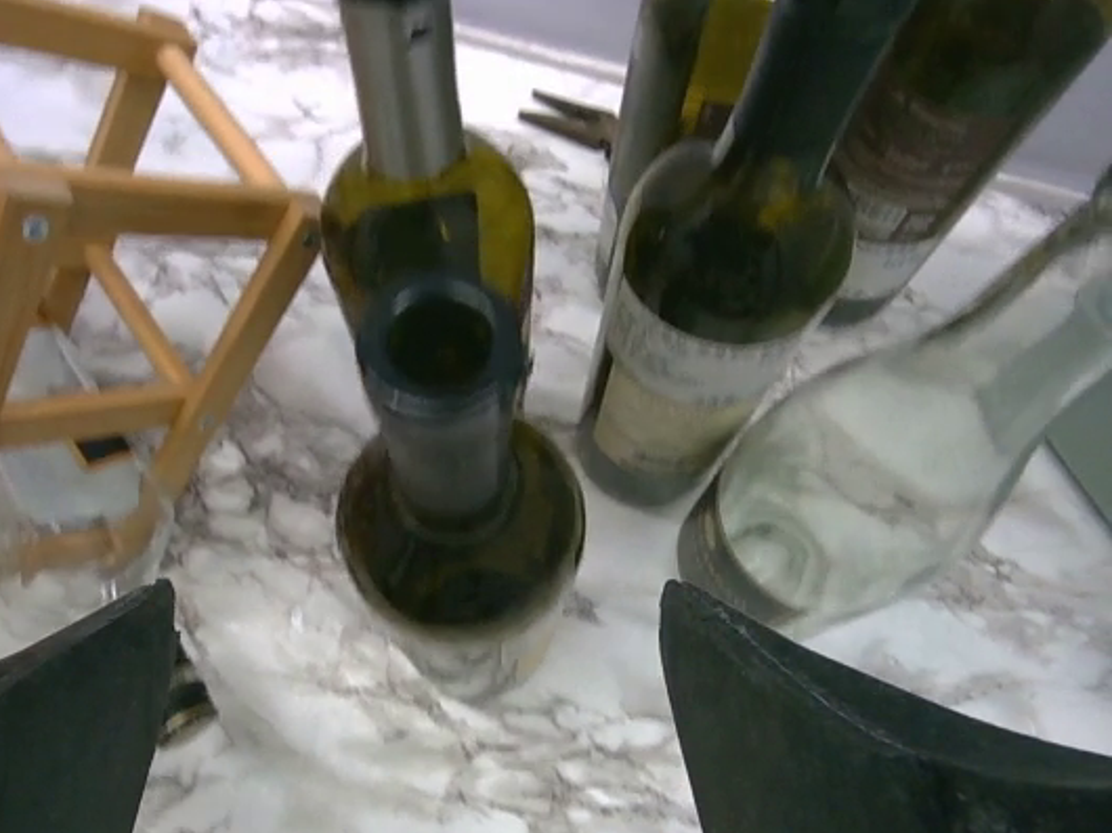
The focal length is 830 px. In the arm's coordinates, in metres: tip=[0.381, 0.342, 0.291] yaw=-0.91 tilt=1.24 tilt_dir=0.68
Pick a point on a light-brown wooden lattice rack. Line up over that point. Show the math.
Light-brown wooden lattice rack: pixel (36, 233)
Spot straight below the gripper: (478, 736)
Error right in the picture: about -0.115 m
Error up in the picture: about 0.121 m
Picture right, in the arm's axes = (cos(yaw), sin(yaw)) = (cos(-0.91), sin(-0.91)) = (0.614, -0.790)
Picture up, in the arm's axes = (-sin(yaw), cos(yaw)) = (0.790, 0.614)
Move = error right * picture right + error up * picture up = -0.115 * (0.614, -0.790) + 0.121 * (0.790, 0.614) = (0.025, 0.165) m
Goal = tip + move = (0.381, 0.342) + (0.025, 0.165) = (0.406, 0.507) m
Length of the move = sqrt(0.025^2 + 0.165^2) = 0.167 m
Lined up before the move (within 0.02 m)? 0.167 >= 0.02, so no
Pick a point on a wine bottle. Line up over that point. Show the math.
Wine bottle: pixel (737, 240)
Spot straight below the gripper: (478, 736)
Error right in the picture: about 0.088 m
Error up in the picture: about 0.121 m
Picture right, in the arm's axes = (cos(yaw), sin(yaw)) = (cos(-0.91), sin(-0.91)) = (0.614, -0.790)
Picture up, in the arm's axes = (-sin(yaw), cos(yaw)) = (0.790, 0.614)
Move = error right * picture right + error up * picture up = 0.088 * (0.614, -0.790) + 0.121 * (0.790, 0.614) = (0.150, 0.005) m
Goal = tip + move = (0.381, 0.342) + (0.150, 0.005) = (0.531, 0.347) m
Length of the move = sqrt(0.150^2 + 0.005^2) = 0.150 m
Lined up before the move (within 0.02 m)? 0.150 >= 0.02, so no
